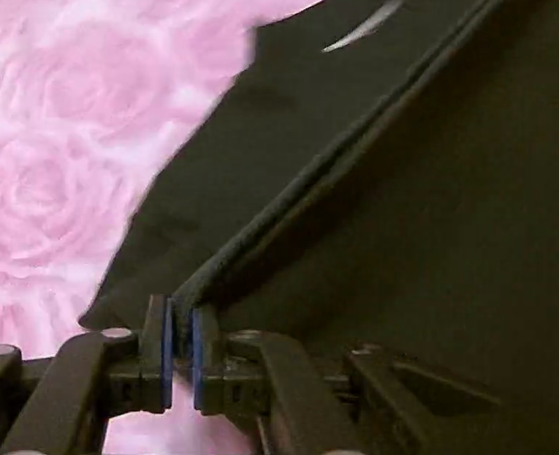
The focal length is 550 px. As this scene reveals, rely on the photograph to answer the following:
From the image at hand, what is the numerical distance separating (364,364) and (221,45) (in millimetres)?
387

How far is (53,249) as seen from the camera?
0.355 m

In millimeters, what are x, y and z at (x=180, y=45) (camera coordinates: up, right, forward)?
(149, -80, 437)

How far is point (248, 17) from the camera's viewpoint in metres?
0.449

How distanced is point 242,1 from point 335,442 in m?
0.448

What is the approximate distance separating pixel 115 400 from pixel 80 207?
0.293 m

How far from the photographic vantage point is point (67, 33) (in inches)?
17.30

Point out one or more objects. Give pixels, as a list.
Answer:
- black garment (488, 149)

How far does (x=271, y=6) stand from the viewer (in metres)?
0.454

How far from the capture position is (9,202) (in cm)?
36.8

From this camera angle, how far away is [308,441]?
2.78 inches

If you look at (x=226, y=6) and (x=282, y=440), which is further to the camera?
(x=226, y=6)

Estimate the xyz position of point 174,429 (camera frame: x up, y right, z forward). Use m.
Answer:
(-0.120, -0.059, 0.311)

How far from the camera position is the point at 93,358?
9.4cm

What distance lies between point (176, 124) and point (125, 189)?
0.062 metres

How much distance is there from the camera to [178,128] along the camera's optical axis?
396 mm
